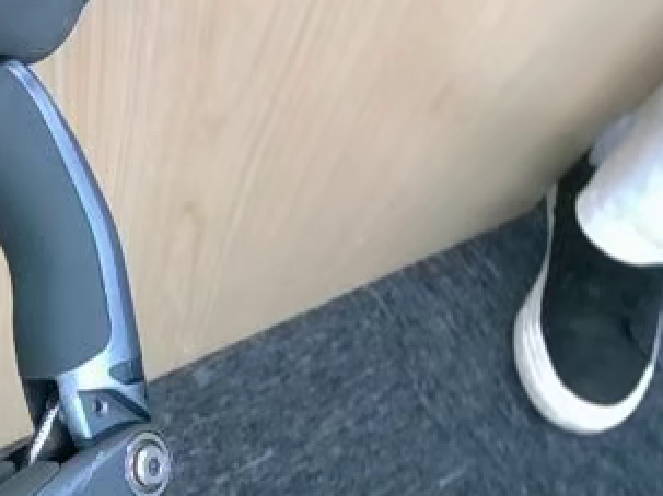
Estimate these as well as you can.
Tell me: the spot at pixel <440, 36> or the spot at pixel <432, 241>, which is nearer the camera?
The spot at pixel <440, 36>.

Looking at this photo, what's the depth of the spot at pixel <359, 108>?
546 millimetres.

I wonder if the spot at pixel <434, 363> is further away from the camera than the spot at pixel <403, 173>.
Yep.

